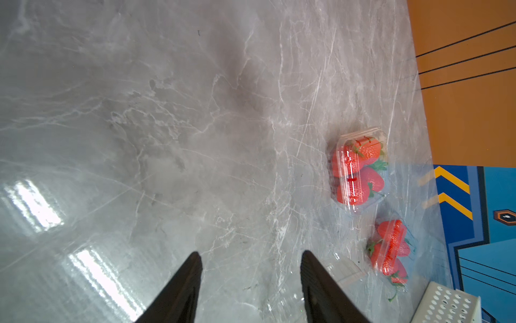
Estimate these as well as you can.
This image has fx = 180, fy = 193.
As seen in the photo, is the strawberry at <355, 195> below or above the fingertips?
above
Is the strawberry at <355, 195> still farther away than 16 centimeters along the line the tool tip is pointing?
no
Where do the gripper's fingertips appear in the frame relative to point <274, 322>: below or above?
above
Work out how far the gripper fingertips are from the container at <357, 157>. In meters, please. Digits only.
0.200
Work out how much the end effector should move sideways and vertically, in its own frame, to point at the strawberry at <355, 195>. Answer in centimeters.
right by 13.4, then down by 5.8
